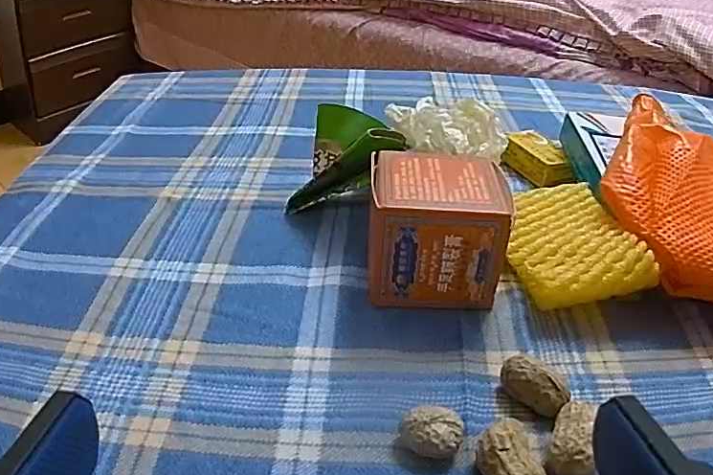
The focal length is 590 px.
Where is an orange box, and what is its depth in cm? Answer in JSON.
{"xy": [438, 232], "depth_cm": 20.2}
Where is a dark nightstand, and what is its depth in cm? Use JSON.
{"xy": [60, 33], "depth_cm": 158.4}
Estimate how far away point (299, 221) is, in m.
0.274
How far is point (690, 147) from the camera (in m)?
0.237
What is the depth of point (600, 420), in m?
0.099
